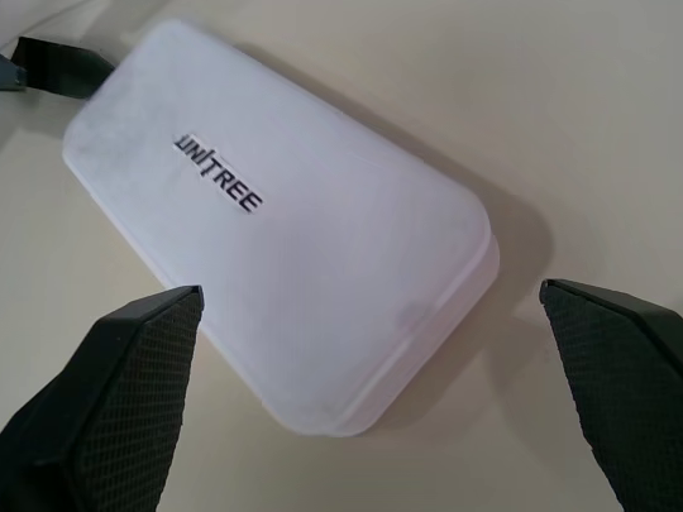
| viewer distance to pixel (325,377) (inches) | 5.3 |
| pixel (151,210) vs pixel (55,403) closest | pixel (55,403) |
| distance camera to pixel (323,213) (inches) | 6.0 |
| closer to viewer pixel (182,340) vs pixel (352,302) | pixel (182,340) |
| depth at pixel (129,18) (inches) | 10.9 |
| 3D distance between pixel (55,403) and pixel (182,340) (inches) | 1.3 |
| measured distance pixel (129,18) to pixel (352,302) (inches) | 9.3 |
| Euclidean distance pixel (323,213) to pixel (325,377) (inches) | 1.9 |
